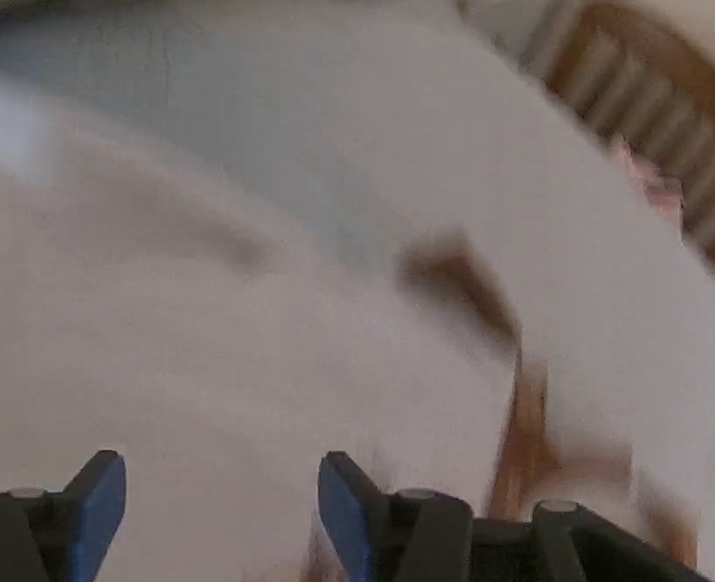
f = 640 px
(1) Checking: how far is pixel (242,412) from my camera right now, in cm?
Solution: roughly 28.4 cm
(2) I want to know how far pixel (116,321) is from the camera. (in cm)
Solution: roughly 29.0 cm
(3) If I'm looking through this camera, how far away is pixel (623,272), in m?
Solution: roughly 0.474 m
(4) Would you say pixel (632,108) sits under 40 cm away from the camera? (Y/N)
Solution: N
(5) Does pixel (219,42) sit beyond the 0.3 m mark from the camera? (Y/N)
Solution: Y
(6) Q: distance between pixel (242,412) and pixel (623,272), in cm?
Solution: roughly 32.9 cm
